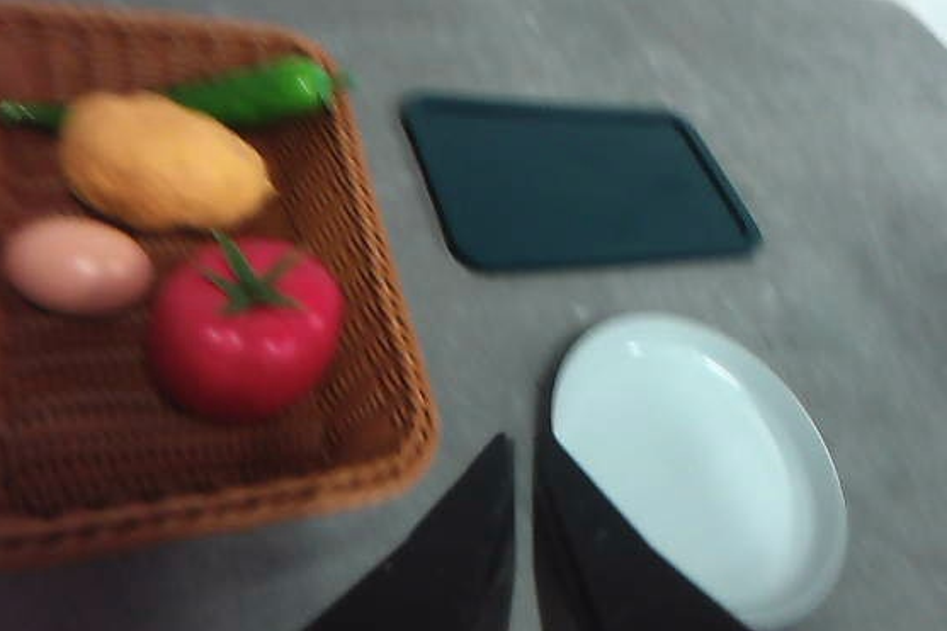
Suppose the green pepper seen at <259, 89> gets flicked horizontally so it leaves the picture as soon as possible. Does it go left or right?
left
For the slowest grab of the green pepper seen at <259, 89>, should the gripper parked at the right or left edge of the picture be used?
right
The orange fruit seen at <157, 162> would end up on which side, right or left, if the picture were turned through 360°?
left
